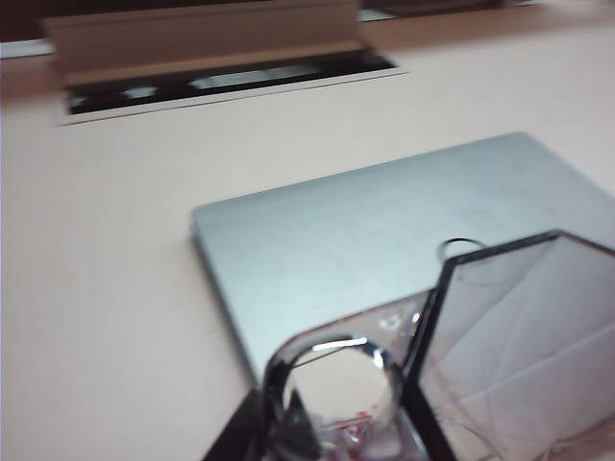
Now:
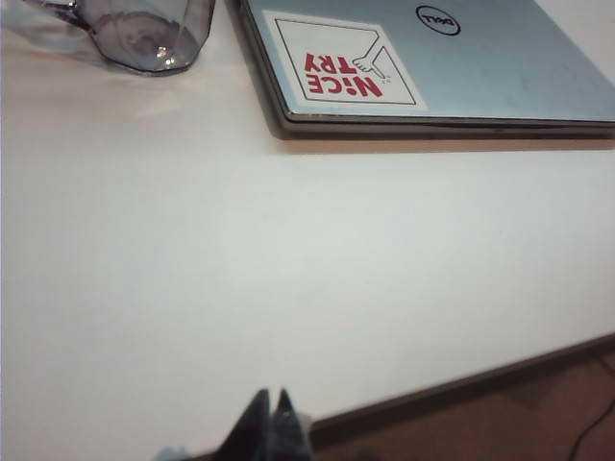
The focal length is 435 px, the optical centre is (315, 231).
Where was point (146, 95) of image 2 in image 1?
out of view
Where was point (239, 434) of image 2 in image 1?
on the gripper
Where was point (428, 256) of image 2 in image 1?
out of view
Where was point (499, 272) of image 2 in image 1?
out of view
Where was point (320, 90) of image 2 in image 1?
out of view
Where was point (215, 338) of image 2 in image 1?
out of view
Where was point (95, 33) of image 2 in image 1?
out of view
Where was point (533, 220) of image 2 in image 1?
out of view
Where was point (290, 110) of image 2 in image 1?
out of view
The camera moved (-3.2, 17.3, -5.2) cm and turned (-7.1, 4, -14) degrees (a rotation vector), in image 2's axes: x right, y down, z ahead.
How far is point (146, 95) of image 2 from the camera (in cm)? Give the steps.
Same point in image 1: out of view, so can't triangulate
Depth by eye ≈ 24.0 cm
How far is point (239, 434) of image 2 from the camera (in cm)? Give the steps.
Same point in image 1: it moves with the camera, so can't triangulate
Depth by eye ≈ 8.1 cm
